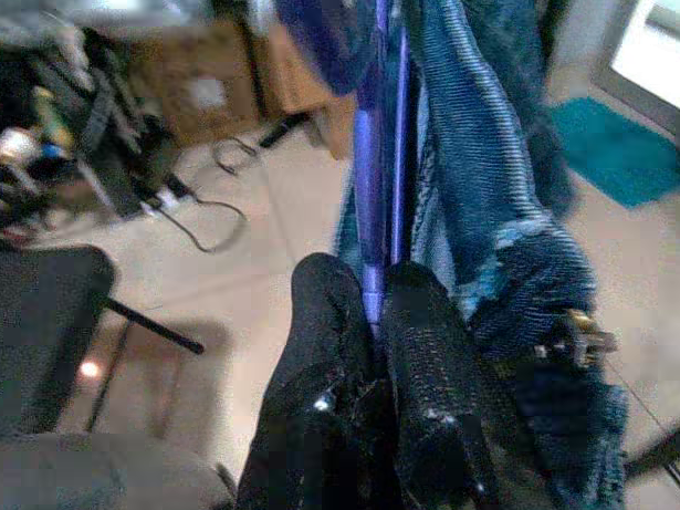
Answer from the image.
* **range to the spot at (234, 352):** 96.4 centimetres
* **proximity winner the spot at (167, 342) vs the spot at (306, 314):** the spot at (306, 314)
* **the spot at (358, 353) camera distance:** 6.8 centimetres
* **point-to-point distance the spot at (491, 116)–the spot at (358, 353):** 6.7 centimetres
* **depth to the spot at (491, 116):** 10.3 centimetres
